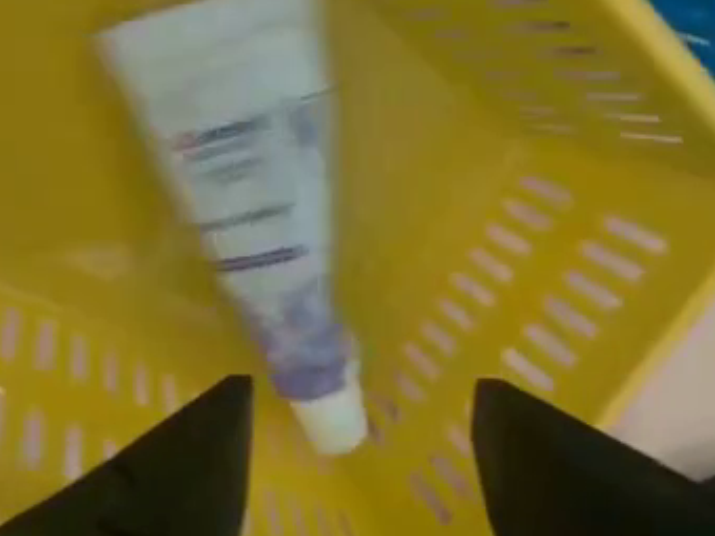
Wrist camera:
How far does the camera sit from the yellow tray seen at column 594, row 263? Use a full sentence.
From the lens, the yellow tray seen at column 594, row 263 is about 14.6 cm away.
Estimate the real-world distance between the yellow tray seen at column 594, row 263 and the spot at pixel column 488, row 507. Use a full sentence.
The vector from the yellow tray seen at column 594, row 263 to the spot at pixel column 488, row 507 has a length of 6.7 cm.
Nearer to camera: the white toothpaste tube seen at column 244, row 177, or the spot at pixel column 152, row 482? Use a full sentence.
In the depth comparison of the white toothpaste tube seen at column 244, row 177 and the spot at pixel column 152, row 482, the closer one is the spot at pixel column 152, row 482.
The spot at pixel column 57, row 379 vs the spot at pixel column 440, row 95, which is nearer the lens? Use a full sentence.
In the comparison between the spot at pixel column 57, row 379 and the spot at pixel column 440, row 95, the closer to the camera is the spot at pixel column 57, row 379.
